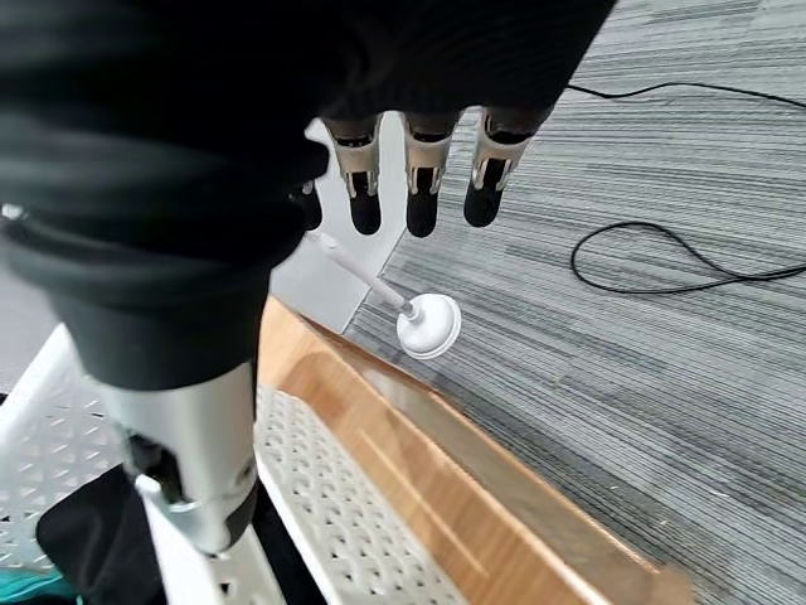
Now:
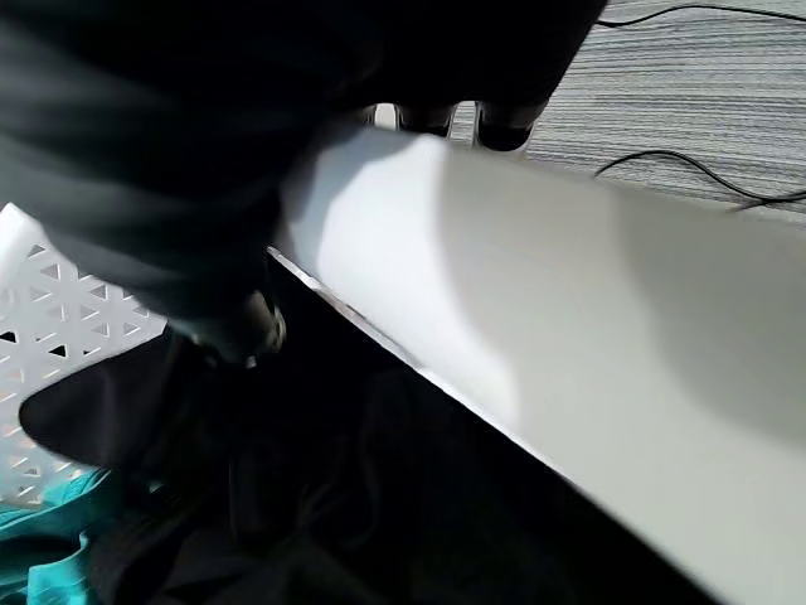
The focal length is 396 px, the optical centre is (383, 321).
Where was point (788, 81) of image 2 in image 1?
[770, 161]
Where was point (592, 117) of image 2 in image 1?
[583, 184]
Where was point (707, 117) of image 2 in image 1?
[690, 192]
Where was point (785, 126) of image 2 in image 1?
[764, 205]
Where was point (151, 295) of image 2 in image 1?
on the gripper
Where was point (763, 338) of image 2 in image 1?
out of view
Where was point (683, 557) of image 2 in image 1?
out of view
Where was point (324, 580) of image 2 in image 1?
out of view
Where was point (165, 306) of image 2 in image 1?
on the gripper
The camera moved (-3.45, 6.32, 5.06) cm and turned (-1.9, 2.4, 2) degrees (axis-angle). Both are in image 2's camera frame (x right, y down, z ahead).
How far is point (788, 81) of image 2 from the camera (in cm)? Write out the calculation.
Same point in image 1: (770, 161)
Lens distortion: too large to triangulate
Estimated depth ≈ 54.7 cm
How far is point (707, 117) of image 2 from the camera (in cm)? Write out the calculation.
Same point in image 1: (690, 192)
Lens distortion: small
Corrected for the turn = (690, 192) rotated by (1.9, -2.4, -2) degrees = (663, 171)
Disparity in y = 171 − 117 = 54 px
Pixels from centre = 171 − 321 = -150 px
Depth = (focal length × move down − pixels from centre × move ahead) ÷ disparity = (396 × 6.32 − (-150) × 5.06) ÷ 54 = (2502.72 − (-759)) ÷ 54 = 3261.72 ÷ 54 = 60.4 cm
